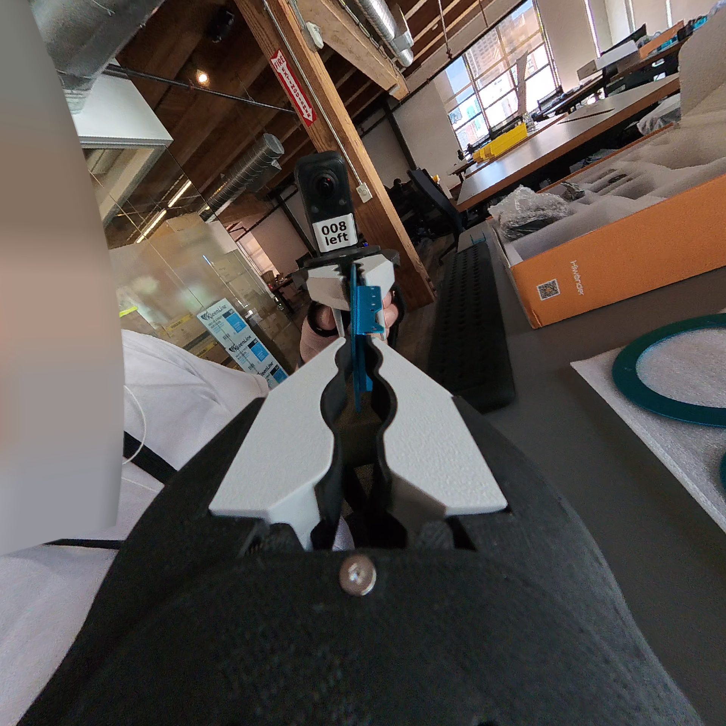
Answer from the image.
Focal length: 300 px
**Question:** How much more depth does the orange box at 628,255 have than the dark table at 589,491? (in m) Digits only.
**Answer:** 0.107

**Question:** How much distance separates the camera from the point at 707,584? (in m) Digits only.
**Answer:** 0.139

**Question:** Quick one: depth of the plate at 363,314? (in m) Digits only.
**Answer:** 0.150

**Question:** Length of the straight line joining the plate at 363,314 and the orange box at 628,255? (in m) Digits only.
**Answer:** 0.314

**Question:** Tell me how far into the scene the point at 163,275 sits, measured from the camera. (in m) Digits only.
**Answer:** 2.438

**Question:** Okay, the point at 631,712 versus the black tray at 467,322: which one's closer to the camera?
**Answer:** point at 631,712

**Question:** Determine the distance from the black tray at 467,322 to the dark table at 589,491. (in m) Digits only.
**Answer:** 0.276

